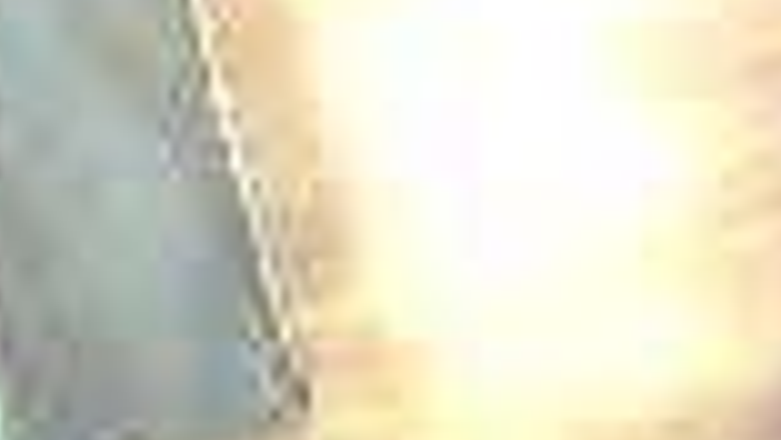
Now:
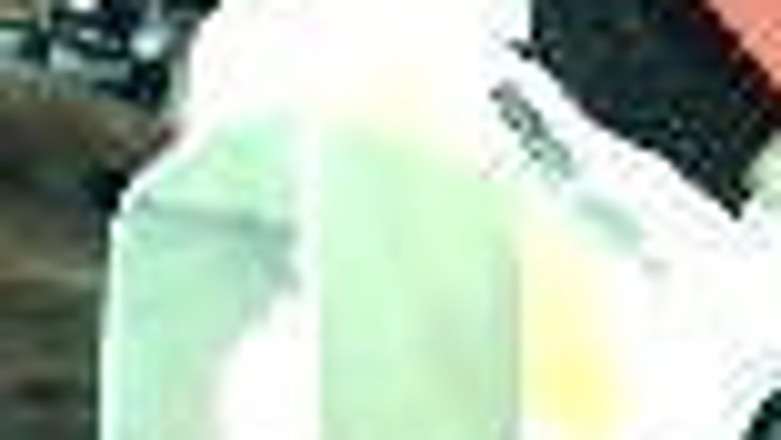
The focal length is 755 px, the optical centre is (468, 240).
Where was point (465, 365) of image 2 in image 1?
[125, 50]
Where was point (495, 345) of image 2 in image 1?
[162, 35]
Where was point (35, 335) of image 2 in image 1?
out of view
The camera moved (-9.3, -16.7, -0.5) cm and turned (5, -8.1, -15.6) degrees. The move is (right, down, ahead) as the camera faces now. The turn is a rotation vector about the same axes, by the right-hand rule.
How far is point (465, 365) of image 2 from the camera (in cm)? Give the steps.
In image 1: (125, 50)
Lens distortion: too large to triangulate
Depth ≈ 39.5 cm
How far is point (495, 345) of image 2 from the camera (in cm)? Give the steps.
In image 1: (162, 35)
Lens distortion: too large to triangulate
Depth ≈ 41.6 cm
